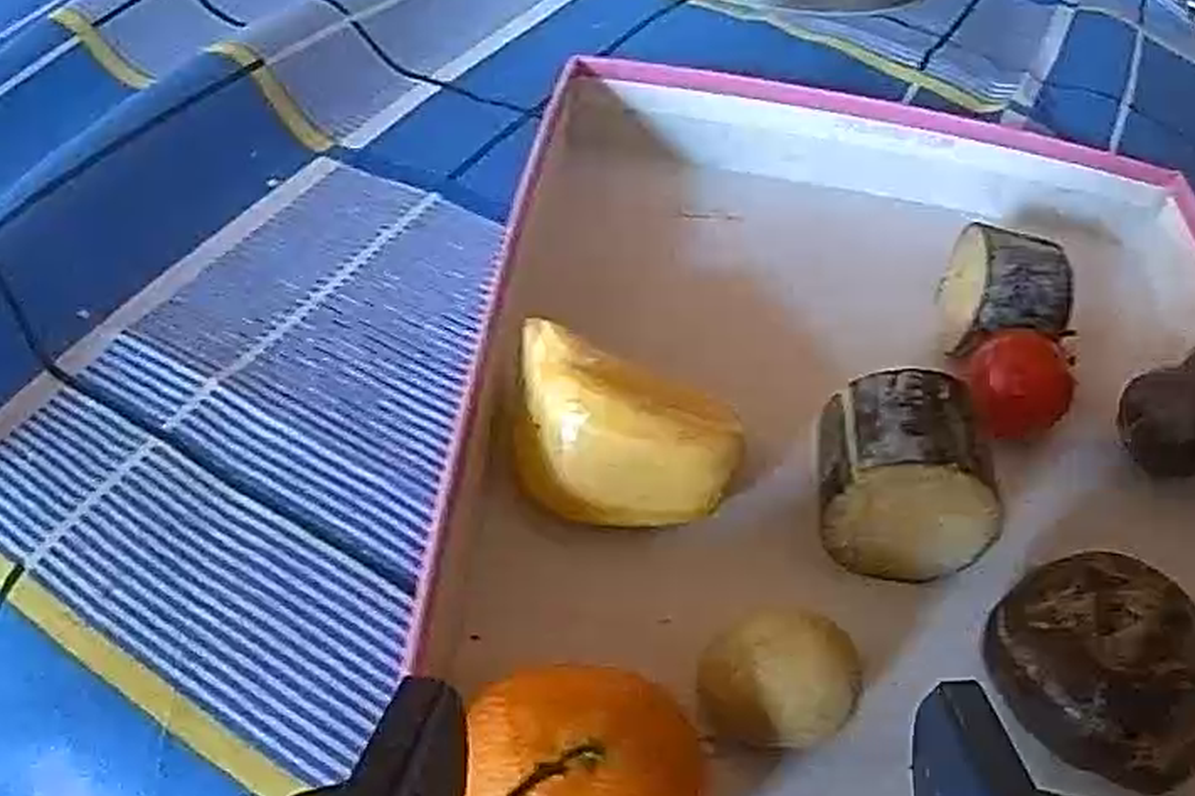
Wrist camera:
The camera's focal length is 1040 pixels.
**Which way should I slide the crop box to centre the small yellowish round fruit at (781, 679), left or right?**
right

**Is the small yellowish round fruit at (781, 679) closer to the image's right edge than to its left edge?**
yes

